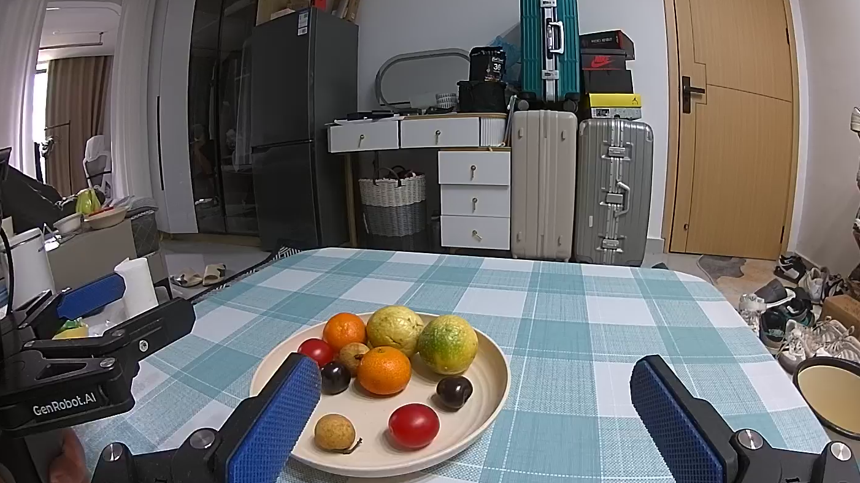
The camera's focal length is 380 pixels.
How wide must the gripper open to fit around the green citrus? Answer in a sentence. It measures about 4.8 cm.
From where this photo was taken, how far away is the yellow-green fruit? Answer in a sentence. The depth is 31.0 cm.
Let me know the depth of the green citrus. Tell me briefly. Roughly 29.0 cm from the viewpoint.
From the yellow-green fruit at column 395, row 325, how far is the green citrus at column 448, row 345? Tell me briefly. roughly 5.2 cm
